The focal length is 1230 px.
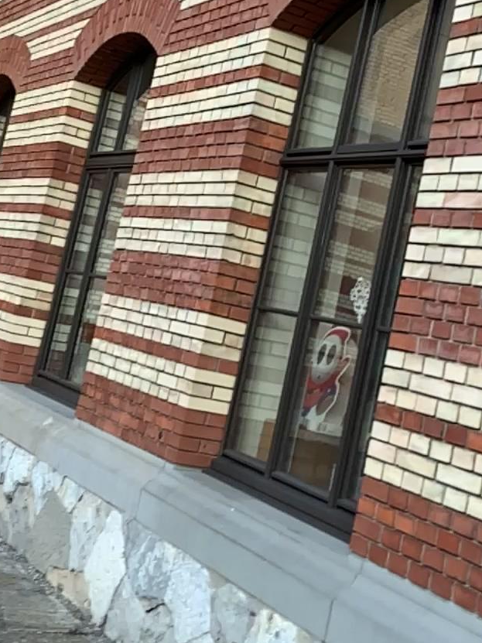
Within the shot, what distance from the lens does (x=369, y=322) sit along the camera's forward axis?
196 inches

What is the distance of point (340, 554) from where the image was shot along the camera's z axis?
4.84m

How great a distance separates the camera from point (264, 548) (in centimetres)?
515

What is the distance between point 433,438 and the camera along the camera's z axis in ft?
14.7

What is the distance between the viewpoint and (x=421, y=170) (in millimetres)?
4828
